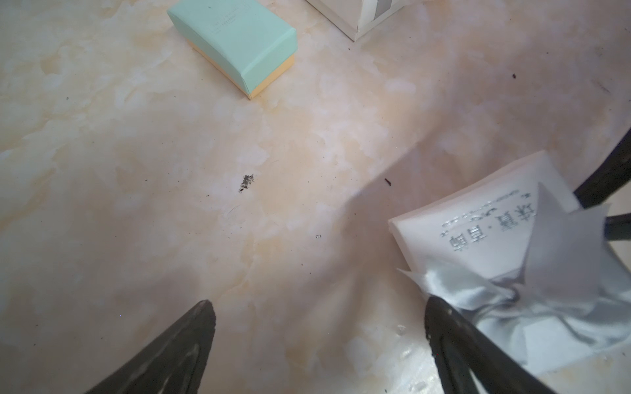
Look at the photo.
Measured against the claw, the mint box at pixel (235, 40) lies left.
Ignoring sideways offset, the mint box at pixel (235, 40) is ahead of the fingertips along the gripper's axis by 11.2 centimeters.
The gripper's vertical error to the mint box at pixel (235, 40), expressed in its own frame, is 10.4 centimeters up.
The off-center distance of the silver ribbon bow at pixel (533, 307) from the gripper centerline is 8.3 centimeters right.
